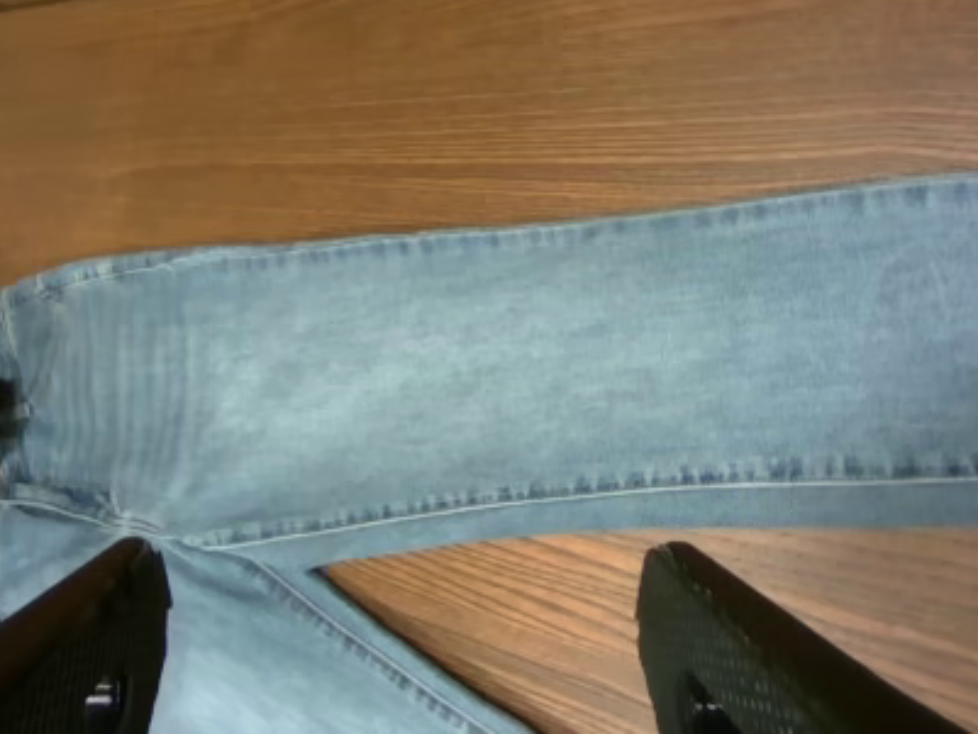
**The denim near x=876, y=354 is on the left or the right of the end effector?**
right

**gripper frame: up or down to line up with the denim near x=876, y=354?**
down

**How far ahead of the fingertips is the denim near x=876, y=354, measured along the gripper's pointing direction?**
about 26 centimetres

